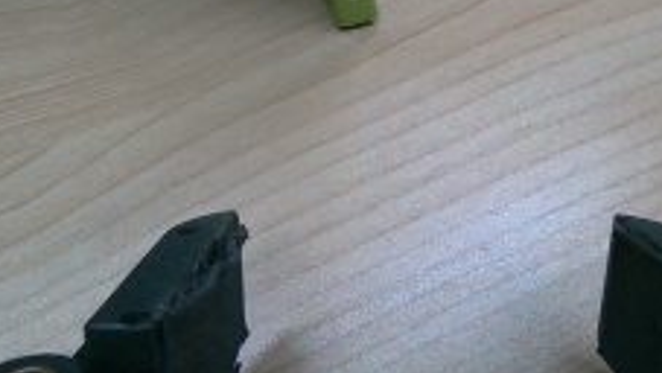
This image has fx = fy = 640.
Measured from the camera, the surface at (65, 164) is 14.2 cm away.
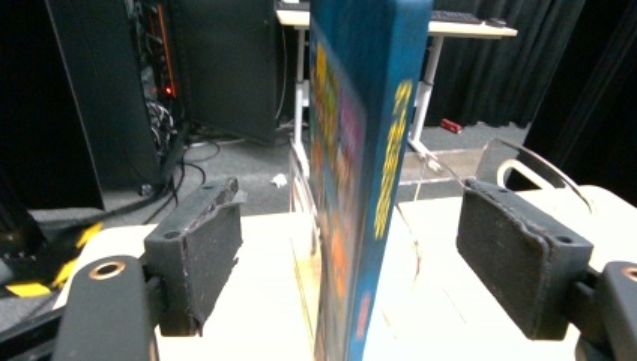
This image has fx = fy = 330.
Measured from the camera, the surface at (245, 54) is 150.3 cm away.
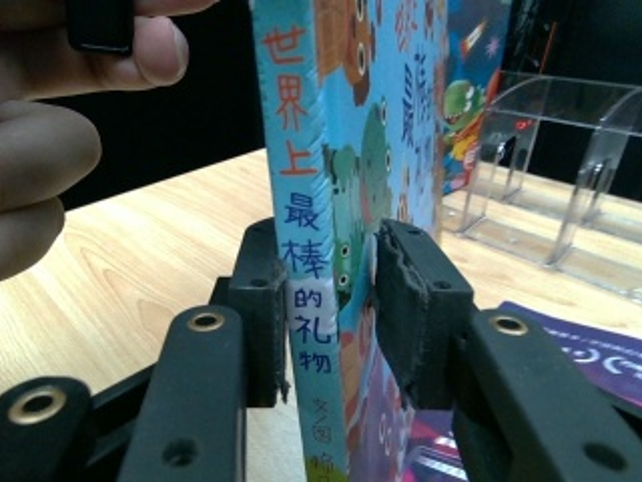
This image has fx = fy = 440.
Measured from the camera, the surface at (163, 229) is 42.0 cm away.
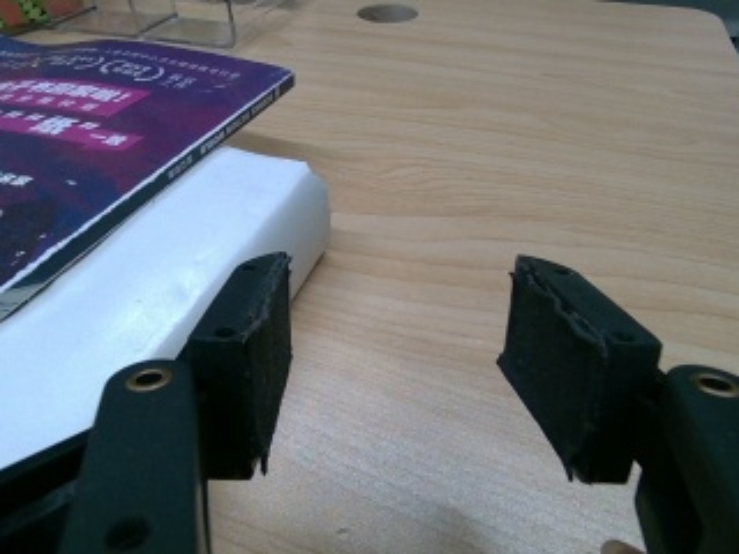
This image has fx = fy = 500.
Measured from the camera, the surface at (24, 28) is 38.6 cm away.
